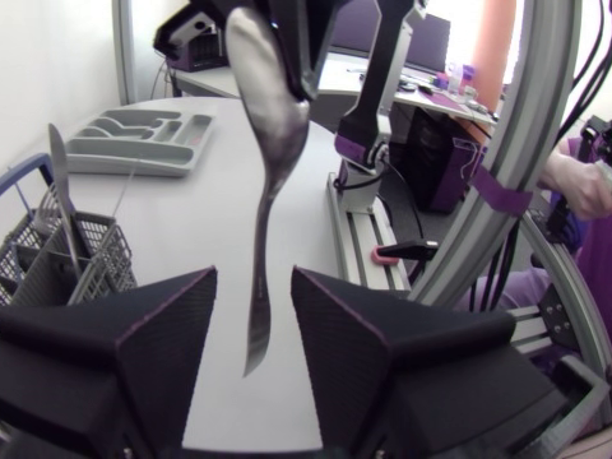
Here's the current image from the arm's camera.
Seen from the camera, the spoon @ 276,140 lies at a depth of 0.09 m.
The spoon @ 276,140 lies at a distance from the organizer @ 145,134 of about 0.65 m.
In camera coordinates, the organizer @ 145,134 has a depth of 0.59 m.
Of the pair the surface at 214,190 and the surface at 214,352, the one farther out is the surface at 214,190.
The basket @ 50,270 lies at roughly 0.23 m from the camera.
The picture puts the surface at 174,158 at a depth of 0.57 m.
